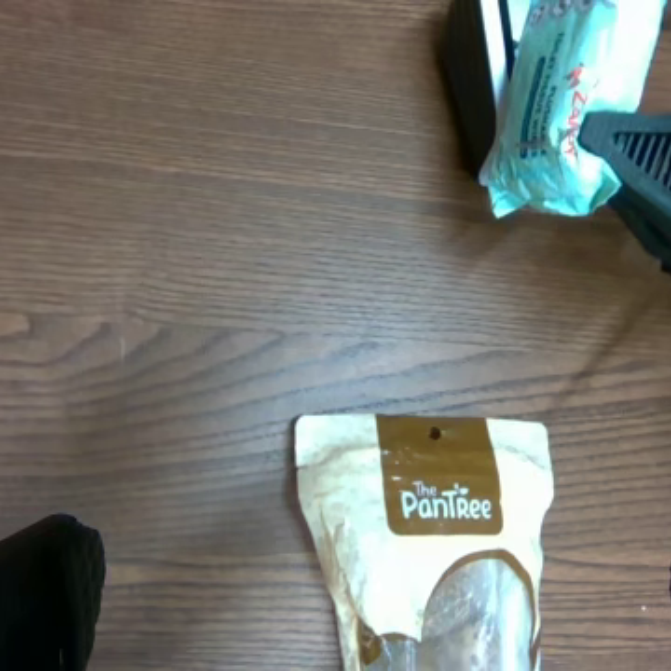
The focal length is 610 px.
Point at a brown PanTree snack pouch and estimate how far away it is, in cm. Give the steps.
Position in the image: (424, 487)
Edge pixels: (315, 543), (539, 543)
Span in the image = 539 - 315 = 224 px
Physical span ≈ 12.7 cm
Distance from the camera = focal length · physical span / span in the image = 610 · 12.7 / 224 = 34.6 cm
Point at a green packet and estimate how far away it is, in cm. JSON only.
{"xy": [589, 40], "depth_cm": 27.1}
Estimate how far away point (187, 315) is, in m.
0.332
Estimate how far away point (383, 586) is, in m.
0.289
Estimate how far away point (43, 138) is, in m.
0.331
